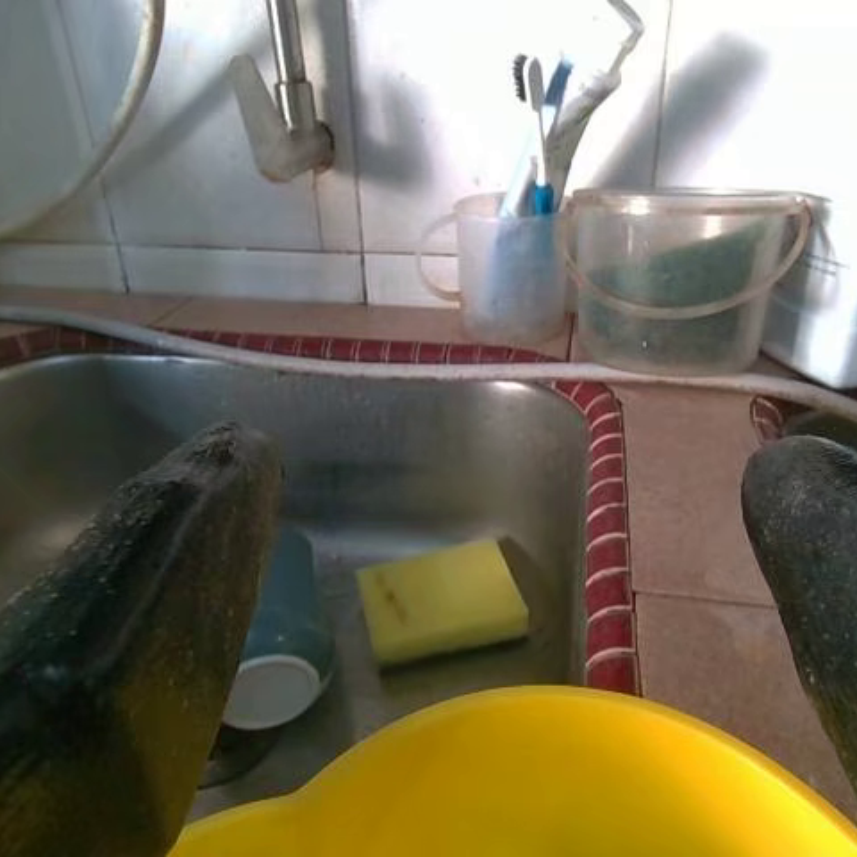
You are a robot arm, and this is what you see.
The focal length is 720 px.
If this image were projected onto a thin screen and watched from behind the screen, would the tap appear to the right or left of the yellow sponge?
Right

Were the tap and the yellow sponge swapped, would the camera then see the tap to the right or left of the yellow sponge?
Right

